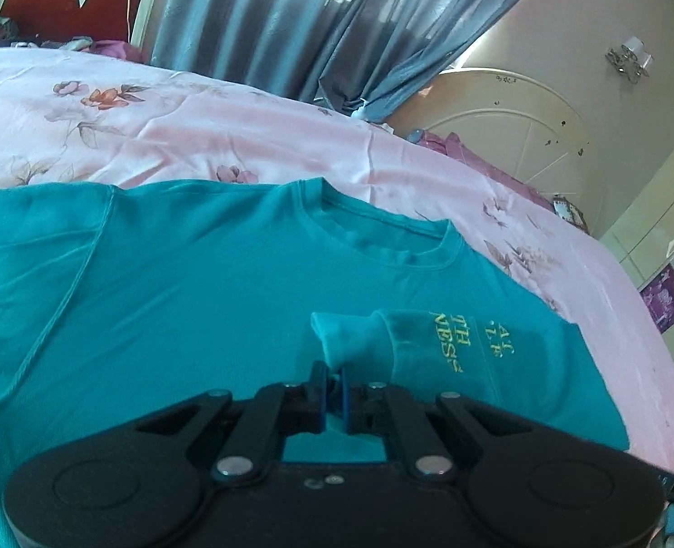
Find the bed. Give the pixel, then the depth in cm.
(208, 131), 29 cm
